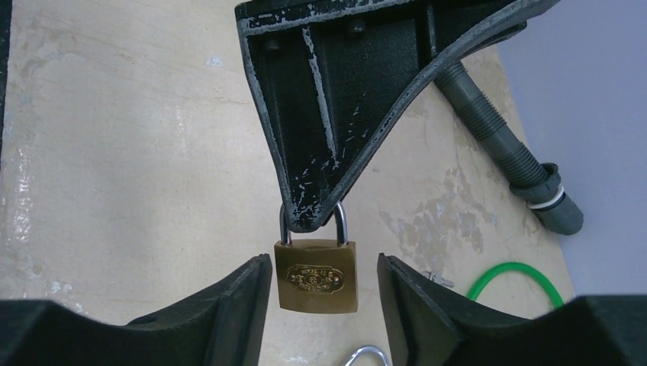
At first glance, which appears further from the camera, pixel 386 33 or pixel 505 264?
pixel 505 264

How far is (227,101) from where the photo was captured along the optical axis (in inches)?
14.73

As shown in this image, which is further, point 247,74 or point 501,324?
point 247,74

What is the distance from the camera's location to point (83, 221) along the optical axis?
28.7 centimetres

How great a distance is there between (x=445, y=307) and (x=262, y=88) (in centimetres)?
8.9

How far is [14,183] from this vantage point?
0.275 metres

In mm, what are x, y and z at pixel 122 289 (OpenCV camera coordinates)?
(-180, 89, 285)

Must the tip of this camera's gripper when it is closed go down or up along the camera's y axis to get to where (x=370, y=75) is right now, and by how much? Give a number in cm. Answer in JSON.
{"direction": "up", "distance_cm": 7.4}

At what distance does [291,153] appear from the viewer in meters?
0.128

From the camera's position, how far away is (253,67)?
11.1 centimetres

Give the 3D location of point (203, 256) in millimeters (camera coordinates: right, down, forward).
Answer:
(-122, 67, 319)

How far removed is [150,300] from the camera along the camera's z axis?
0.291m

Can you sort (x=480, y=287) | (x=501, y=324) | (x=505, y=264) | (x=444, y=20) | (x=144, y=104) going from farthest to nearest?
(x=505, y=264), (x=480, y=287), (x=144, y=104), (x=444, y=20), (x=501, y=324)

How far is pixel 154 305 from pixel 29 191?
14.3cm

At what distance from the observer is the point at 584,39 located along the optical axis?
50.7 centimetres

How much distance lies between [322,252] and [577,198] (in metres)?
0.550

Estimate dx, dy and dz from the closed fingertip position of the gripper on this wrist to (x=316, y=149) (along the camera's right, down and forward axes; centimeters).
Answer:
(-0.3, -5.0, -2.0)

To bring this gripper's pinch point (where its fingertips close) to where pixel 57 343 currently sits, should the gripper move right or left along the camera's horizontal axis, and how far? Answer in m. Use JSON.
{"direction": "left", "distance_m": 0.027}

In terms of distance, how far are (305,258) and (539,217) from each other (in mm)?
519

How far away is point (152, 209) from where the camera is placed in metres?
0.312

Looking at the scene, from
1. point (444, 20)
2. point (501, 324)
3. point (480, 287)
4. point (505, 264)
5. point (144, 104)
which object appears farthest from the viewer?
point (505, 264)

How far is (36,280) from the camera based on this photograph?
0.264 m

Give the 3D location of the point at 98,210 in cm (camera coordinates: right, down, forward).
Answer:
(-20.8, 2.1, 29.4)

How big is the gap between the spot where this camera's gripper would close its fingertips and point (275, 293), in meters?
0.210

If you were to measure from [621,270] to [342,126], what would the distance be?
564 millimetres

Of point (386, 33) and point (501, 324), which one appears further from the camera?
point (386, 33)

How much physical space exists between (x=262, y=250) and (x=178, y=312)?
0.268 m
